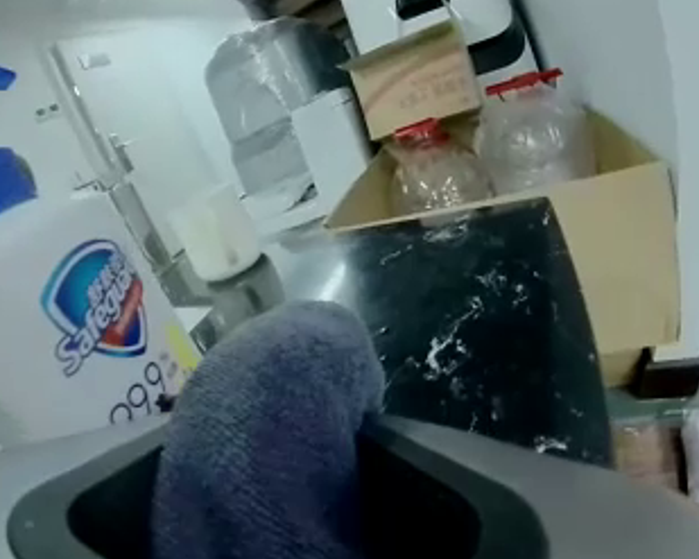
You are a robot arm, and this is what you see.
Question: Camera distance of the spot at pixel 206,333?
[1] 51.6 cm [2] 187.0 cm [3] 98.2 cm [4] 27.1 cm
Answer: 4

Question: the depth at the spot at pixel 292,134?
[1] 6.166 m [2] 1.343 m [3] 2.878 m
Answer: 2

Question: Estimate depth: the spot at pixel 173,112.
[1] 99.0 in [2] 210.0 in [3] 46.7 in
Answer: 1

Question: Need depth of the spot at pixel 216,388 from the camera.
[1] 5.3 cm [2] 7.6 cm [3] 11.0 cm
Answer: 2

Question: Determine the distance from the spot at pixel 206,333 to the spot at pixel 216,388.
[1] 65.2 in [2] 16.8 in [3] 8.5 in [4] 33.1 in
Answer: 3

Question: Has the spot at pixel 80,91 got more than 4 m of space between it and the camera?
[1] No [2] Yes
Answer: 1

